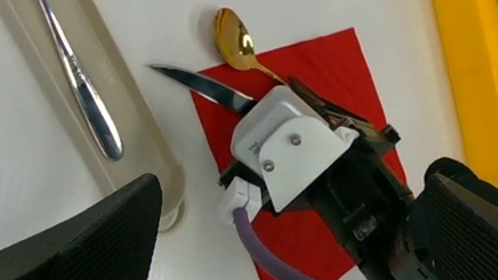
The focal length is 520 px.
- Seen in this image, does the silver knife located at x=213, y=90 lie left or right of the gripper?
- left
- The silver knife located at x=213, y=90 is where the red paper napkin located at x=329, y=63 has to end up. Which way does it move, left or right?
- left
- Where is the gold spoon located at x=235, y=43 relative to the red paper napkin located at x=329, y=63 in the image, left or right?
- left
